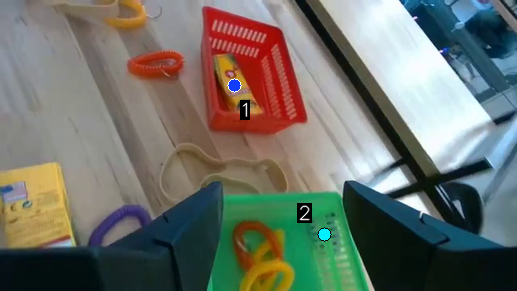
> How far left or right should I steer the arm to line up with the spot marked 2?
0.055 m right to line up with the spot marked 2.
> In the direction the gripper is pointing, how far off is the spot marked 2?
0.138 m along the approach axis.
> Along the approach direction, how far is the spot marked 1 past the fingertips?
Approximately 0.235 m.
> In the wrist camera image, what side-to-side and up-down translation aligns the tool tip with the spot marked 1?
Slide 0.047 m left and 0.011 m up.
